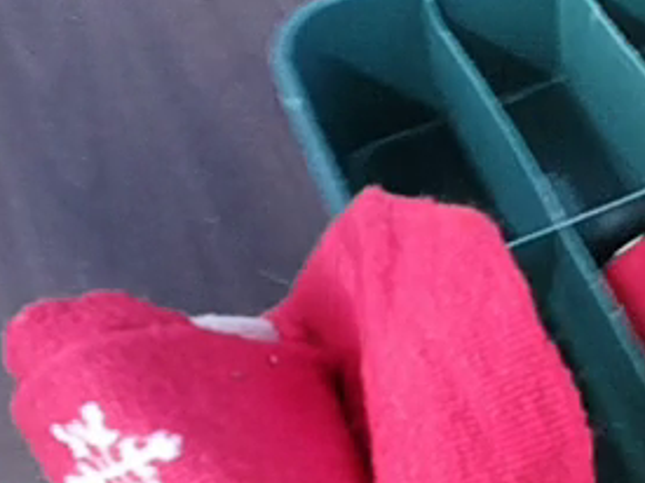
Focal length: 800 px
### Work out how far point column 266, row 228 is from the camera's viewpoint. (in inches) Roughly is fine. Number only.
14

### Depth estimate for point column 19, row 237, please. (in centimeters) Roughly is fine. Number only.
37

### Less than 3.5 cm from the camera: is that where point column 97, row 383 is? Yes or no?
No

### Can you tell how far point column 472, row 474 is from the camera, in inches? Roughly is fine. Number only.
3

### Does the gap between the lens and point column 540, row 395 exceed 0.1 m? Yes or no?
No

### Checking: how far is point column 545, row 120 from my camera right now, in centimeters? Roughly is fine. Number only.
34

